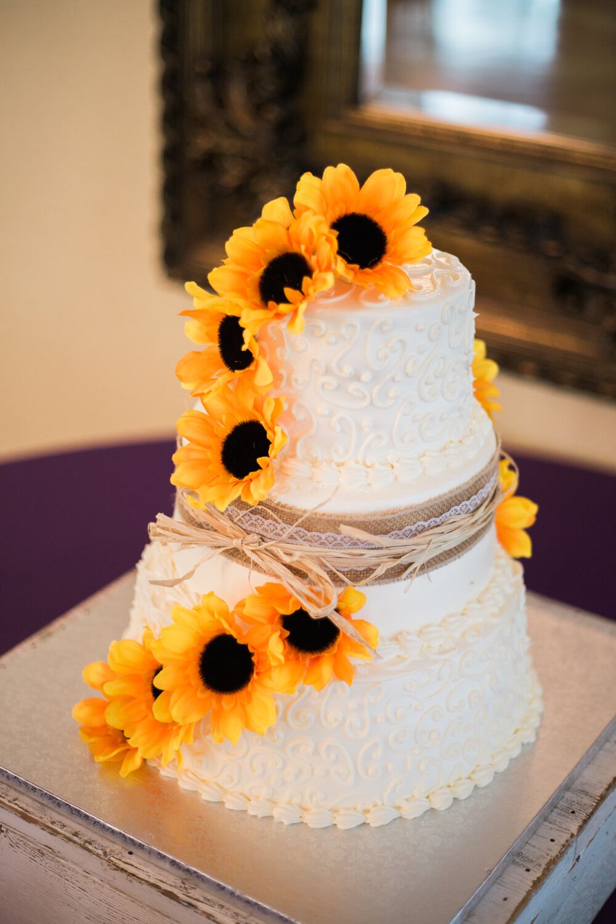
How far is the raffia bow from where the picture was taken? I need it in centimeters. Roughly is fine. The distance from the camera to the raffia bow is 119cm.
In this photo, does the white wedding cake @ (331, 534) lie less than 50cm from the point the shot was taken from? No
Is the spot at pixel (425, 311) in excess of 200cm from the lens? No
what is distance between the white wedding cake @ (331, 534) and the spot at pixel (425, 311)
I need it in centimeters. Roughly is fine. The actual distance between the white wedding cake @ (331, 534) and the spot at pixel (425, 311) is close to 16cm.
